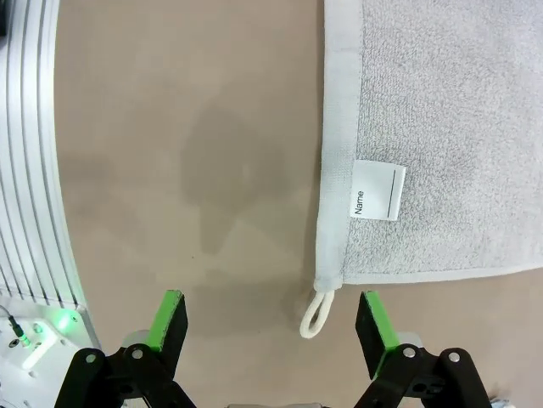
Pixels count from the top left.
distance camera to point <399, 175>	149 mm.
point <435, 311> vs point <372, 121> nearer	Point <372, 121>.
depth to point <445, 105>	139 mm.
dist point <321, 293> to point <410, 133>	101 mm.
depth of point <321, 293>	172 mm.
